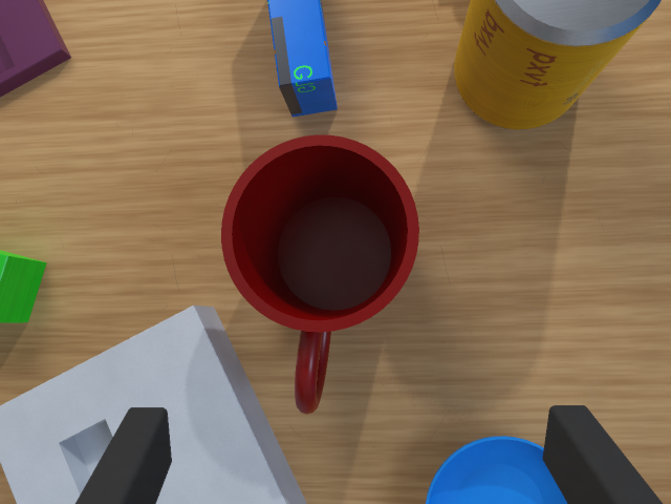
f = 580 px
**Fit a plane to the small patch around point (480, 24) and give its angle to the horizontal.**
90 degrees.

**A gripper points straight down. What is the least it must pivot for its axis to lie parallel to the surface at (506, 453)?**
60 degrees.

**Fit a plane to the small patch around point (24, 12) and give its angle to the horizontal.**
0 degrees.

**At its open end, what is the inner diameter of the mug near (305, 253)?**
77 millimetres.

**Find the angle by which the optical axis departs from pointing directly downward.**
8 degrees.

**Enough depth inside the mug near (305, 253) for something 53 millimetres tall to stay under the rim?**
Yes.

